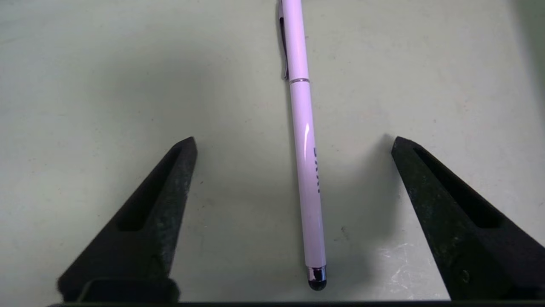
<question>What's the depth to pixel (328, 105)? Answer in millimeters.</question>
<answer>I'd say 129 millimeters.</answer>
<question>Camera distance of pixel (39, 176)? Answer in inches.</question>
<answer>Looks like 5.2 inches.</answer>
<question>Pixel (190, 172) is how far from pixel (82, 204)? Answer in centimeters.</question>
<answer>Close to 5.9 centimeters.</answer>
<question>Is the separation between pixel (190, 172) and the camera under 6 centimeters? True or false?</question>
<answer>False</answer>
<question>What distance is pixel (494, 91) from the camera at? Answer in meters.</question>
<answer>Roughly 0.127 meters from the viewpoint.</answer>
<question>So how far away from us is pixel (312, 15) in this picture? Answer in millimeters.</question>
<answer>The depth is 133 millimeters.</answer>
